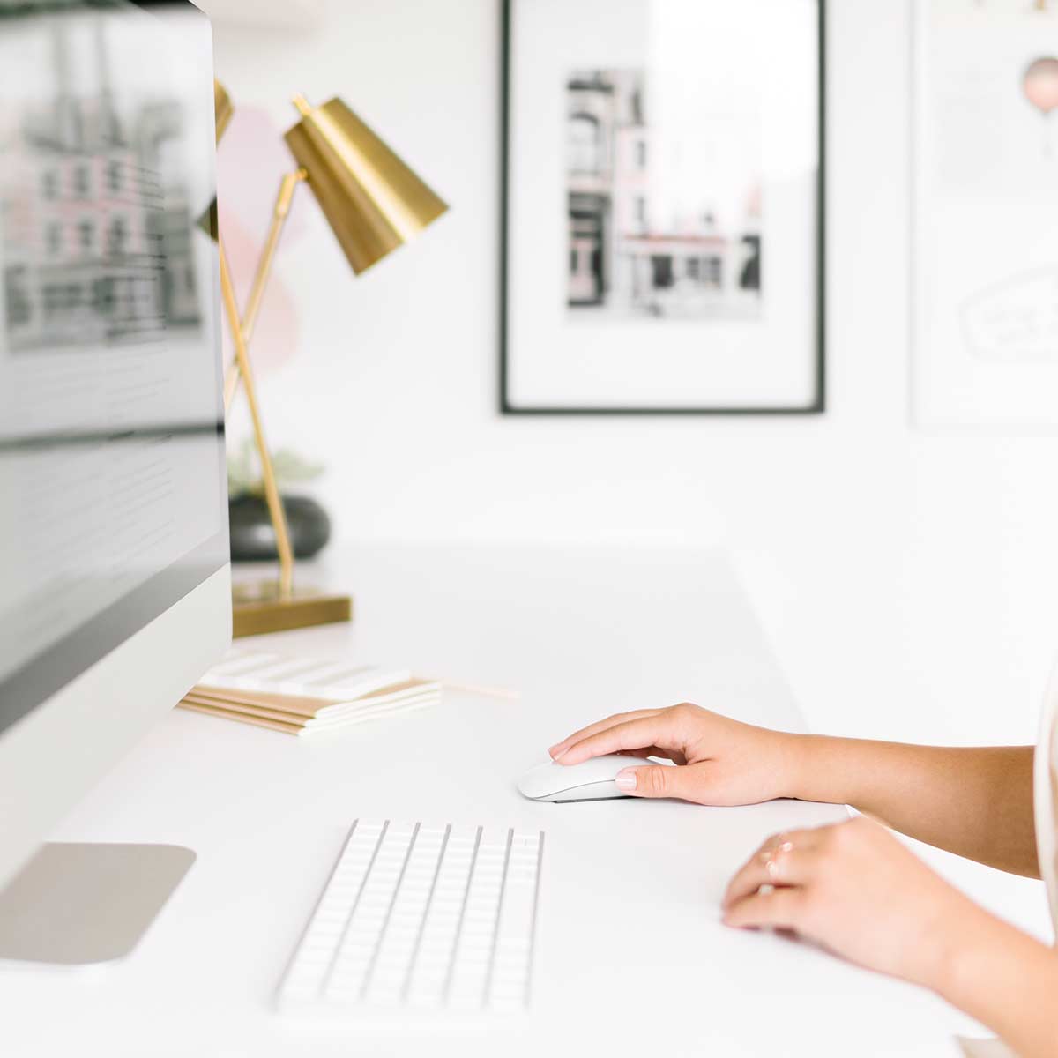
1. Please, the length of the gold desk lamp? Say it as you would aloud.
Fifty-two centimetres.
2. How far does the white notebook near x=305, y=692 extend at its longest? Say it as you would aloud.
Twenty centimetres.
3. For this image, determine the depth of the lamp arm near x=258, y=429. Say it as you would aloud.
One hundred eighty-one centimetres.
